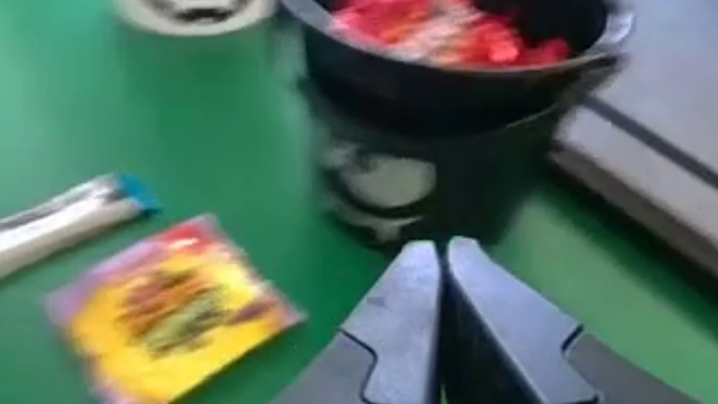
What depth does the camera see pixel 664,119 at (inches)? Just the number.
77.2

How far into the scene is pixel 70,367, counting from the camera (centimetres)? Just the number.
27.8

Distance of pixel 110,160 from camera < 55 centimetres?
Yes.

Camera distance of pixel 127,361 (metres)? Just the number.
0.271

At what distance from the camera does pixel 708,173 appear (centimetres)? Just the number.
180.1

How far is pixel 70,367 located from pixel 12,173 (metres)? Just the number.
0.124

